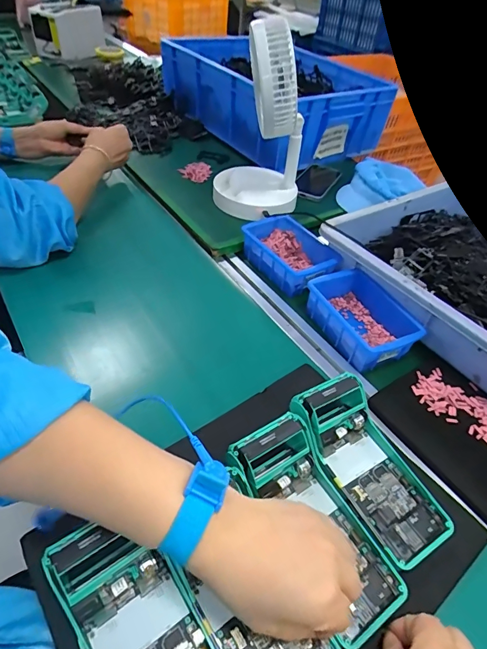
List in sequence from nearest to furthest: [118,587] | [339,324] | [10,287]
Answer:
[118,587]
[339,324]
[10,287]

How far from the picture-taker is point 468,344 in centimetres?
48.6

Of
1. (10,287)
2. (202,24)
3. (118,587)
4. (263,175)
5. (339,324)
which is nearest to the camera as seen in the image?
(118,587)

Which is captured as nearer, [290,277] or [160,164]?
[290,277]

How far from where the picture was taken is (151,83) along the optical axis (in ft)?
3.399

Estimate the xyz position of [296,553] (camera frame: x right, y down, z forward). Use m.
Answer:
(0.033, 0.142, 0.246)

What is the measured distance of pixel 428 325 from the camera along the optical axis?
51.6 cm

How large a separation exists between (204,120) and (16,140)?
1.318 ft

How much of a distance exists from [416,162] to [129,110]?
3.006 ft

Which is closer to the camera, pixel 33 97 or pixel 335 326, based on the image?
pixel 335 326

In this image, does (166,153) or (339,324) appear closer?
(339,324)

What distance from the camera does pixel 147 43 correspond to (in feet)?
6.925

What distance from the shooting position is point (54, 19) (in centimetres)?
109.9

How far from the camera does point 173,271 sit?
0.735 metres

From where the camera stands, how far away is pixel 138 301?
716 mm

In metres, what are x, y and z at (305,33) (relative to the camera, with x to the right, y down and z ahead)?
(0.238, -1.113, 1.516)

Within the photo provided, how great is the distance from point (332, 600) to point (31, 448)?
0.205 metres

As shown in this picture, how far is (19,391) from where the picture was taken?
255 millimetres

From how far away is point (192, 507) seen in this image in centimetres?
25.3

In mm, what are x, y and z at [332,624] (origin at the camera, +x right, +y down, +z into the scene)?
(55, 184, 243)

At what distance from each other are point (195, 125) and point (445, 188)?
22.33 inches

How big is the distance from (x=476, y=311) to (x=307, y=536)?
1.267ft

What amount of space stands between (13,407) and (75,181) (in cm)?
56.0
